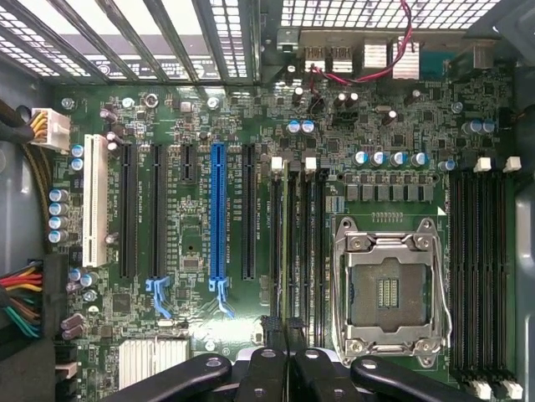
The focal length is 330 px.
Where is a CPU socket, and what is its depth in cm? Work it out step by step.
Location: (390, 311)
Opposite edges: (390, 355), (391, 232)
Size in the image = √((391 − 390)² + (355 − 232)²) = 123 px
Real size ≈ 8.4 cm
Depth = focal length × real size ÷ size in the image = 330 × 8.4 ÷ 123 = 22.5 cm
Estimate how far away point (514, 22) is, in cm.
17.8
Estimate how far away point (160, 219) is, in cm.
22.2
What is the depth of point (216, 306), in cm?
22.7
